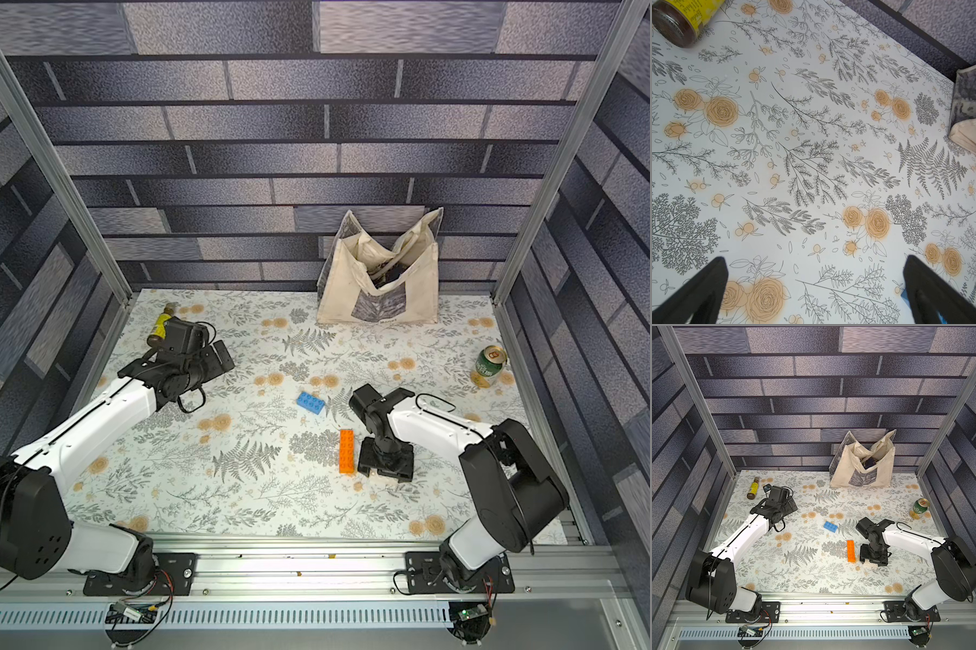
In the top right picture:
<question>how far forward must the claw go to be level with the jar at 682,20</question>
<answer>~7.4 in.</answer>
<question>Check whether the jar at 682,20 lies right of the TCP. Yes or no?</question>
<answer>No.</answer>
